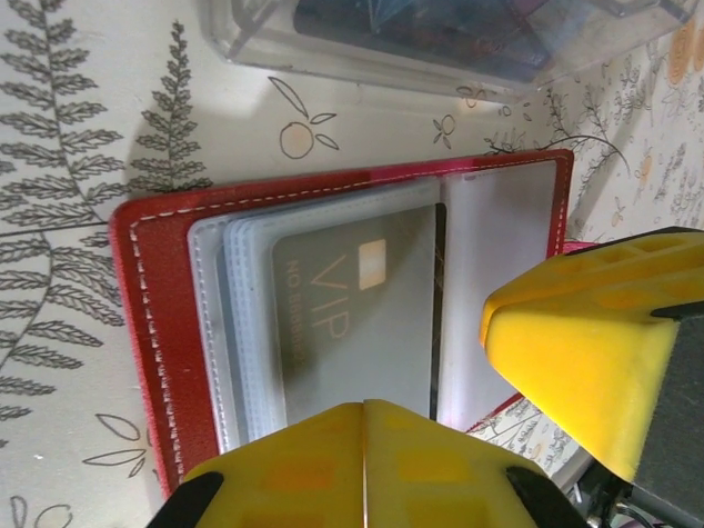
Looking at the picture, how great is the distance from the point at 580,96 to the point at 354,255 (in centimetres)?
13.7

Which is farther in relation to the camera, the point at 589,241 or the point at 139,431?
the point at 589,241

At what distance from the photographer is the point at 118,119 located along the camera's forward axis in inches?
2.82

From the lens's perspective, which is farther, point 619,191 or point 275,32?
point 619,191

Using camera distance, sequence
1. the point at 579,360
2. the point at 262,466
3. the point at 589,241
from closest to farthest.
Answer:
the point at 262,466, the point at 579,360, the point at 589,241

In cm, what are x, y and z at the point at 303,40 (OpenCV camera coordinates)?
(-1.0, -4.6, 8.9)

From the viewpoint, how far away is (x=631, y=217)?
0.249m

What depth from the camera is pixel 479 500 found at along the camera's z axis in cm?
5.7

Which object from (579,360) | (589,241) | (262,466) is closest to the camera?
(262,466)

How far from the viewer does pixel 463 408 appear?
0.154 meters

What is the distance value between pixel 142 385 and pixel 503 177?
11.4 centimetres

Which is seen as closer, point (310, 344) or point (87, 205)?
point (87, 205)

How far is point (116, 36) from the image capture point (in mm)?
69

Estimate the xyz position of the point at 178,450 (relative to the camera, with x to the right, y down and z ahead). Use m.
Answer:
(-0.035, 0.038, 0.087)

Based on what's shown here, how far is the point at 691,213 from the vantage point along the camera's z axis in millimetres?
340

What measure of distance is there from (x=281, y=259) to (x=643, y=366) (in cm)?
7.0

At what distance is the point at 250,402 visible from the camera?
0.300 ft

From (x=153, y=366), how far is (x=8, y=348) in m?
0.022

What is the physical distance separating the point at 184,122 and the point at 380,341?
6.7 centimetres

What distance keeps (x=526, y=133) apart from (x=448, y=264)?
0.212 feet

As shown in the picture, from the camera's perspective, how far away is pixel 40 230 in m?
0.069

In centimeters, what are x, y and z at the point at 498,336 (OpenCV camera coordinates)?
(3.4, 1.7, 10.2)

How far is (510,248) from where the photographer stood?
0.148 m
